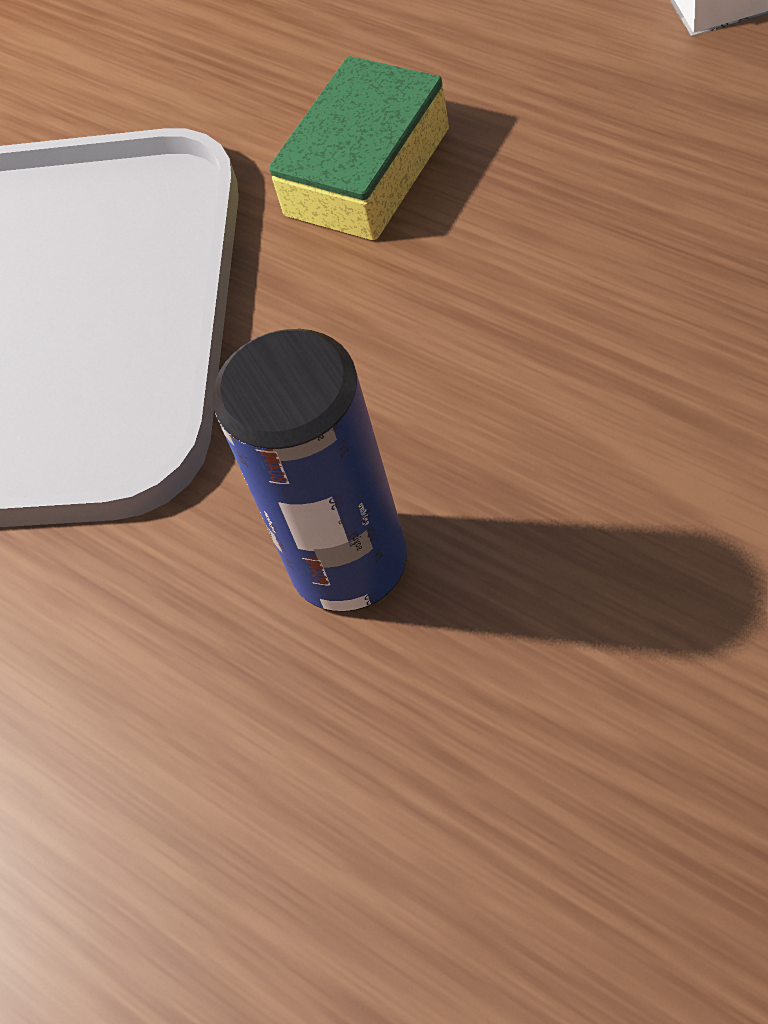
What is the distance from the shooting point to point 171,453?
0.630 metres

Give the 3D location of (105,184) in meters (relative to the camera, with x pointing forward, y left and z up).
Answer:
(0.735, 0.154, 0.181)

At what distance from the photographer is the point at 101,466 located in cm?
63.3

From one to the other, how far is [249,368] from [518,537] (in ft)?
0.525

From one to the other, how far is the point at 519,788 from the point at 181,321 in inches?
11.78

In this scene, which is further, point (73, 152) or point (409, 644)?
point (73, 152)

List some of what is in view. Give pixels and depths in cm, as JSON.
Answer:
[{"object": "can", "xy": [313, 466], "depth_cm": 47.6}]

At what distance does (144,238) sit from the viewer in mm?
708

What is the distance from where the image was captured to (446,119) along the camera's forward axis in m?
0.710

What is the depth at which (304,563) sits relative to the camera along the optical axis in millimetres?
537

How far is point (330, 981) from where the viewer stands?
0.493m

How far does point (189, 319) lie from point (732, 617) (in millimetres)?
308

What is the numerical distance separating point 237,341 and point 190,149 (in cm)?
13.8

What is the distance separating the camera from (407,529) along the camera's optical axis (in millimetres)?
591

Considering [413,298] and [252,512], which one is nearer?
[252,512]

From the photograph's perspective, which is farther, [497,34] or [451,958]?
[497,34]

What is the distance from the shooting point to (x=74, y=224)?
722 millimetres

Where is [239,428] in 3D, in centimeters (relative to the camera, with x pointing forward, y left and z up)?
(46.7, 5.1, 2.9)
